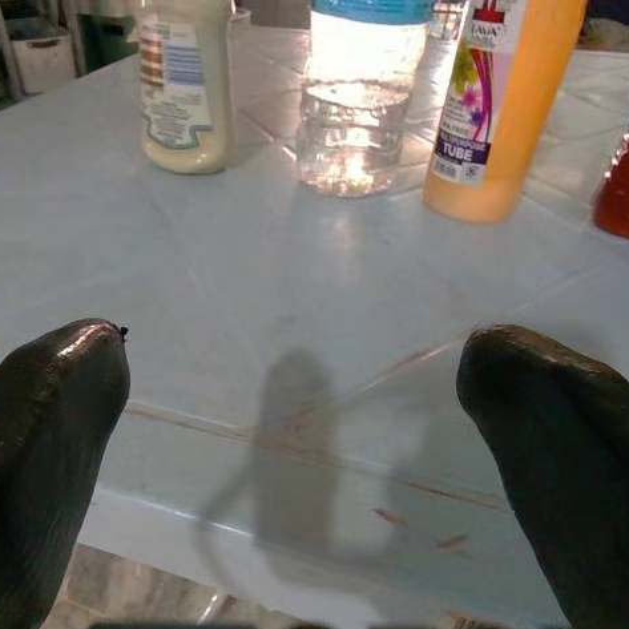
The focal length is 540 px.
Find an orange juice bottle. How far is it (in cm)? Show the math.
Location: (517, 43)
Edge pixels: (448, 91), (546, 116)
Span in the image = sqrt((546 - 448)**2 + (116 - 91)**2) = 101 px
True span ~ 5.1 cm
Depth = focal length * true span / span in the image = 540 * 5.1 / 101 = 27.3 cm
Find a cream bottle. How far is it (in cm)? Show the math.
Location: (186, 103)
Edge pixels: (141, 87), (229, 85)
Span in the image = sqrt((229 - 141)**2 + (87 - 85)**2) = 88 px
True span ~ 5.2 cm
Depth = focal length * true span / span in the image = 540 * 5.2 / 88 = 31.9 cm
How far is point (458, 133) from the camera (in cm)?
29.1
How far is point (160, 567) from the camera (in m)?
0.18
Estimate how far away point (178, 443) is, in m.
0.18
